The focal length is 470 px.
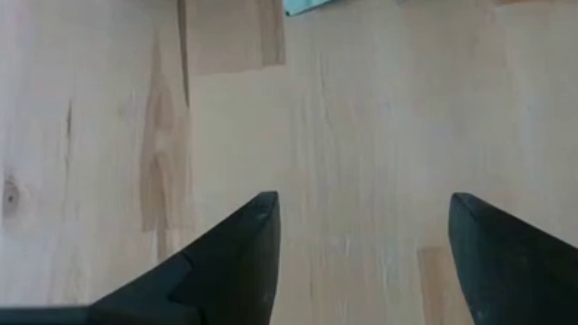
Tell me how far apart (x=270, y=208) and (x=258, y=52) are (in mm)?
116

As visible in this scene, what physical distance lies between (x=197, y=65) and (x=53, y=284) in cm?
11.0

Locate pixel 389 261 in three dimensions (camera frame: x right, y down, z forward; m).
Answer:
(0.039, 0.038, 0.178)

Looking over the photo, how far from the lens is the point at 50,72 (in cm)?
21.7

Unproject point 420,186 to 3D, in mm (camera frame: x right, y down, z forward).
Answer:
(51, 9, 178)

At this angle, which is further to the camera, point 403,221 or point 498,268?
point 403,221

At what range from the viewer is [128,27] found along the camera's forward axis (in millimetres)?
212

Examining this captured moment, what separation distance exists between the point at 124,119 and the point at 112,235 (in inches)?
1.95

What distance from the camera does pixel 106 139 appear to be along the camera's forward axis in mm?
207

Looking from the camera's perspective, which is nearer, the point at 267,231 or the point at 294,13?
the point at 267,231

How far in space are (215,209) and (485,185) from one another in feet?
0.352

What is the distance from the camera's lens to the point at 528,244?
7.6 centimetres

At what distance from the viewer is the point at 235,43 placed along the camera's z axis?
201 millimetres

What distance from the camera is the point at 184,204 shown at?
19.7 cm

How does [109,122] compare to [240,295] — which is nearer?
[240,295]

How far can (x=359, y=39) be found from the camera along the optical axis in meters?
0.190

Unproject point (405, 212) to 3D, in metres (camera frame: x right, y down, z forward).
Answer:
(0.045, 0.019, 0.179)

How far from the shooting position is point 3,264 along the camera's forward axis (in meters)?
0.209

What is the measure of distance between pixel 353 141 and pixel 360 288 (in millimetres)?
57

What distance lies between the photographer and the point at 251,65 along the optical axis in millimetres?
198

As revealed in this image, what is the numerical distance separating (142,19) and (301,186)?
4.16 inches
